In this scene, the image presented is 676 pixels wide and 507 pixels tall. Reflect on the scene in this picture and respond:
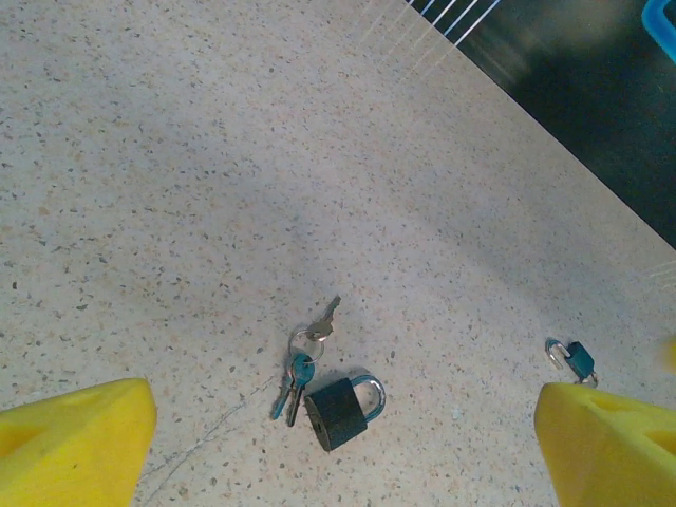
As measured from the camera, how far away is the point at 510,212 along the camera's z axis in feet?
1.396

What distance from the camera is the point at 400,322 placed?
29.5 cm

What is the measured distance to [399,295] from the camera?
304 mm

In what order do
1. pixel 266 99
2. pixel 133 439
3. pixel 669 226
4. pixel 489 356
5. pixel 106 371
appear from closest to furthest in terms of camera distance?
pixel 133 439, pixel 106 371, pixel 266 99, pixel 489 356, pixel 669 226

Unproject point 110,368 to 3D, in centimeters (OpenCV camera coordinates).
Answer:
(-10.8, 5.5, 19.3)

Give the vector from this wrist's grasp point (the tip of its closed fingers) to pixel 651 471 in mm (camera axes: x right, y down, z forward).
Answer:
(45, -2, -33)

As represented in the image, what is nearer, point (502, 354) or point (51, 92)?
point (51, 92)

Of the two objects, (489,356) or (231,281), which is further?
(489,356)

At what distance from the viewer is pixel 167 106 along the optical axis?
26.2cm

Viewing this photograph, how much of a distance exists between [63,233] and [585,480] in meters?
0.230

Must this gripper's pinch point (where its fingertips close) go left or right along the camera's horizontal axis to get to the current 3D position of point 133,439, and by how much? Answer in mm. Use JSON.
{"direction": "left", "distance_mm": 45}

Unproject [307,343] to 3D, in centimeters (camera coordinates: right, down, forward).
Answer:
(-1.8, 5.6, 25.1)

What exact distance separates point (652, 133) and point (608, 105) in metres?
0.070

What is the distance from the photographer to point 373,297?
0.953 ft

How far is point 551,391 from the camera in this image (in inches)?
3.44

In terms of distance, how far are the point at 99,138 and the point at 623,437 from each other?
0.263 metres

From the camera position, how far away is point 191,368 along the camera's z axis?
21.2 centimetres

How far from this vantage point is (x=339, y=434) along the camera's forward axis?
0.227 meters

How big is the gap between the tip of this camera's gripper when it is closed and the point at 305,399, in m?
0.148

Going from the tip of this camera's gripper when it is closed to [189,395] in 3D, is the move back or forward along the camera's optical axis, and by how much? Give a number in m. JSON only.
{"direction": "forward", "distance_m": 0.113}

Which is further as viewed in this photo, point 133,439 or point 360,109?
point 360,109

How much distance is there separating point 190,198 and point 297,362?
11.7 centimetres

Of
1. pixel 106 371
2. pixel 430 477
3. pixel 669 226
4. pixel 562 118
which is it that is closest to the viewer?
pixel 106 371

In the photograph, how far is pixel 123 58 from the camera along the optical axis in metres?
0.258

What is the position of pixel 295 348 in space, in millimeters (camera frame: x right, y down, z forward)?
(-26, 57, 246)

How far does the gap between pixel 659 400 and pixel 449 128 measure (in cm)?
37.2

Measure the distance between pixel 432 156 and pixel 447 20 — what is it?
0.212 metres
